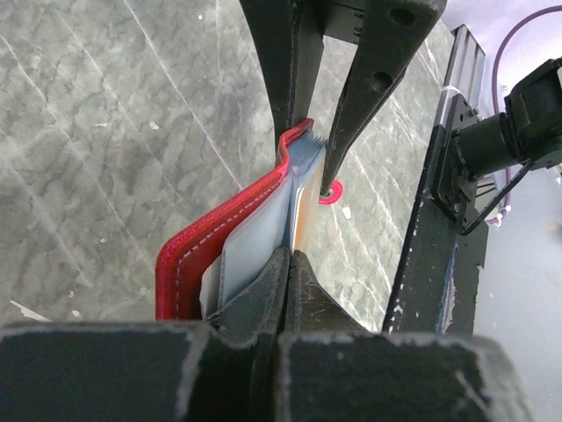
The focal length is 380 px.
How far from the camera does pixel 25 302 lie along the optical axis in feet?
0.564

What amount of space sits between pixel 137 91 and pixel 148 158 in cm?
4.2

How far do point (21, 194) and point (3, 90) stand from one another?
0.052 metres

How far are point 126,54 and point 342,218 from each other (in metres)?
0.188

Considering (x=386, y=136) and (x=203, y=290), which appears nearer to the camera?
(x=203, y=290)

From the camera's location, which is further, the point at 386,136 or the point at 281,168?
the point at 386,136

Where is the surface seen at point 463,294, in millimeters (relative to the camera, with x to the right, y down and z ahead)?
(189, 86, 378)

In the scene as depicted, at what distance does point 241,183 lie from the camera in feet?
0.845

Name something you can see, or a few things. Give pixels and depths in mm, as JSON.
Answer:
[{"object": "red cover", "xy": [201, 251], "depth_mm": 100}, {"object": "thin tan-orange card", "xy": [300, 220], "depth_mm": 144}]

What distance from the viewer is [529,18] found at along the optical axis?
547 millimetres

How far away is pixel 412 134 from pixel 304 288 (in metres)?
0.355

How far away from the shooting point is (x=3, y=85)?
190mm

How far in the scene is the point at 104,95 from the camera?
21.8 cm

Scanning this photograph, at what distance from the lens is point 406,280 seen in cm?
33.4

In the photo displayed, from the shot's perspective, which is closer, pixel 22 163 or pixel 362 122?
pixel 362 122

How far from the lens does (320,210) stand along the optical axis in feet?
0.962

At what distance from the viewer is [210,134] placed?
0.252 meters

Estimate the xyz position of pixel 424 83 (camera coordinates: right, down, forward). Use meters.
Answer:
(0.181, -0.161, 0.464)
